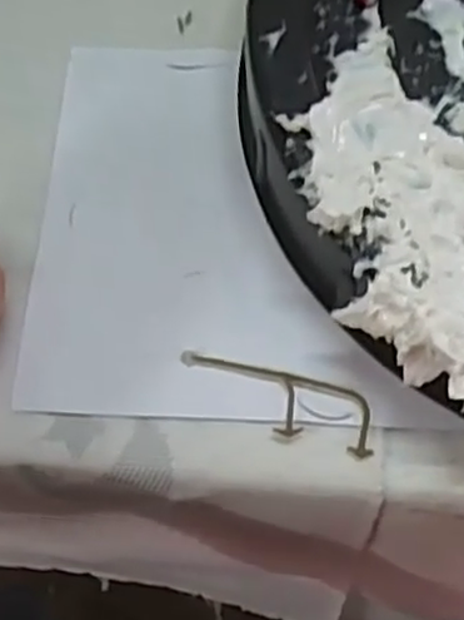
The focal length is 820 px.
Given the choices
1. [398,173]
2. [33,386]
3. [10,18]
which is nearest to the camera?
[398,173]

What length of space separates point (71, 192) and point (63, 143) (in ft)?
0.072

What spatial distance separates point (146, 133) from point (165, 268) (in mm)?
56

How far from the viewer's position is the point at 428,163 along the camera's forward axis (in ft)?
0.798

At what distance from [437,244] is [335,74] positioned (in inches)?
2.66

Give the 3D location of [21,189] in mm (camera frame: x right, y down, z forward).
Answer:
(-73, -41, 300)

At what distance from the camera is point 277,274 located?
0.281 meters

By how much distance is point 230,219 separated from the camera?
29.2cm

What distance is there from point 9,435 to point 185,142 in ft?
0.396

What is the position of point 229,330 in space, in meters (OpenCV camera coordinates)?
(-0.001, 0.007, 0.272)

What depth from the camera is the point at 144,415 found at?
0.260 meters

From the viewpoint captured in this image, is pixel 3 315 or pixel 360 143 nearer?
pixel 360 143

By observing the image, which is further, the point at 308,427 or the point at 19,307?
the point at 19,307

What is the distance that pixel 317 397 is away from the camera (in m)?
0.257

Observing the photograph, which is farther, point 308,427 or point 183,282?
point 183,282

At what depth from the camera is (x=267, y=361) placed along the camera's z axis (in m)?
0.265

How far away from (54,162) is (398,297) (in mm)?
144

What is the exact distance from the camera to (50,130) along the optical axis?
1.030 feet

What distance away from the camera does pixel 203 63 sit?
31.7cm

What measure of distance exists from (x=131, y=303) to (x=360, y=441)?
0.089m

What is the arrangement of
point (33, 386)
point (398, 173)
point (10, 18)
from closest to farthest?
point (398, 173) → point (33, 386) → point (10, 18)

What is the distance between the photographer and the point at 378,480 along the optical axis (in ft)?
0.812

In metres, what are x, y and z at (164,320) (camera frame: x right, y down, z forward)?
(-0.022, 0.004, 0.275)
